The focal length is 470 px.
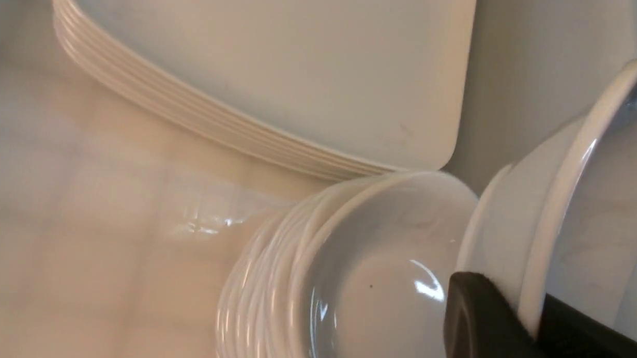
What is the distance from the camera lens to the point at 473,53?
38.3 cm

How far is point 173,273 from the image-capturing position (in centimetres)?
25.9

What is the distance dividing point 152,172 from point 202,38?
0.268ft

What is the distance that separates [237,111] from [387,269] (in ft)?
0.344

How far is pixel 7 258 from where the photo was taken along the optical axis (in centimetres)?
22.7

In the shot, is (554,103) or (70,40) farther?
(554,103)

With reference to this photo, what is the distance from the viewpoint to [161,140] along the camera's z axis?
0.275 m

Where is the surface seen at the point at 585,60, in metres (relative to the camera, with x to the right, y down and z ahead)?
(0.167, -0.074, 0.295)

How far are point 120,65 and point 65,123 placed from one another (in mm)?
65

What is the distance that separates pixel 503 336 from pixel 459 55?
27.1 cm

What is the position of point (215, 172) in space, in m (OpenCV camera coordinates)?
(-0.063, -0.004, 0.285)

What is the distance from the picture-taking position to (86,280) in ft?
0.786

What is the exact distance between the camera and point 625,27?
28.7 cm

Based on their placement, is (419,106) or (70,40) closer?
(70,40)

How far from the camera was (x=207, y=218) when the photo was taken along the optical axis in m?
0.275

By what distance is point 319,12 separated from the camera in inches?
11.13

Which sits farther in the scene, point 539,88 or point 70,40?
point 539,88

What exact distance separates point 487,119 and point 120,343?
283 millimetres

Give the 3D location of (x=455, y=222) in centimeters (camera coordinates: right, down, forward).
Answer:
(6.5, 2.1, 22.1)

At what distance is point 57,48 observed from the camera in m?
0.262

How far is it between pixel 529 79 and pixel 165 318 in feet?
0.921
